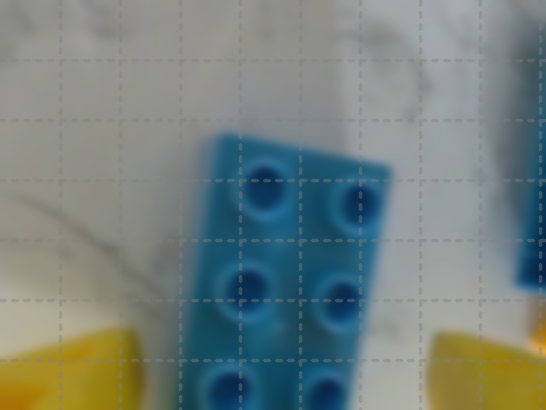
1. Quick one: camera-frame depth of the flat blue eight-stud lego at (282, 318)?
8.1 centimetres
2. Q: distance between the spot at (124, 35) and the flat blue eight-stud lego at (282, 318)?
5.8 centimetres
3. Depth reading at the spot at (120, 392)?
8.5 centimetres
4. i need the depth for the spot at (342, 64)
10.5 centimetres
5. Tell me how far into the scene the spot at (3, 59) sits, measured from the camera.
8.8 centimetres
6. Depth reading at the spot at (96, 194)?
9.4 centimetres
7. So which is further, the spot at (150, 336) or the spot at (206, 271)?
the spot at (150, 336)
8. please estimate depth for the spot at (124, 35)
9.3 centimetres
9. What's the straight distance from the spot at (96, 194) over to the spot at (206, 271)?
3.1 centimetres
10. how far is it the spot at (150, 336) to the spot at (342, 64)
6.7 centimetres
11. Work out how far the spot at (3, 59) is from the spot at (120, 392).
6.1 centimetres
